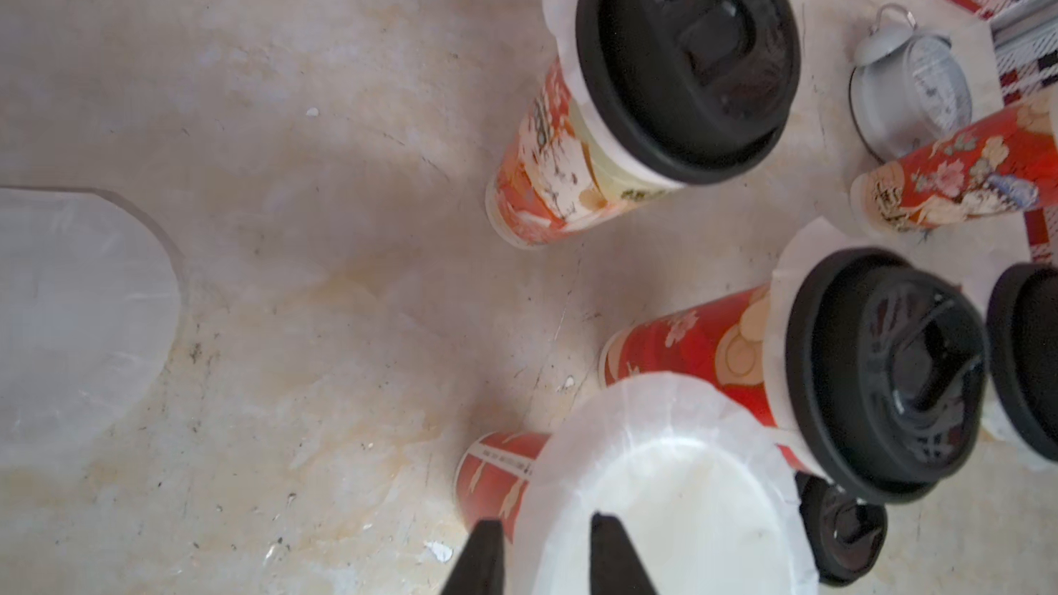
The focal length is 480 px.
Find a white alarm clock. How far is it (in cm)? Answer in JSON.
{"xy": [910, 91], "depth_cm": 45.3}
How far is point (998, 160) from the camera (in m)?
0.356
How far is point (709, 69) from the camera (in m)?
0.160
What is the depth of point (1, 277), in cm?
21.9
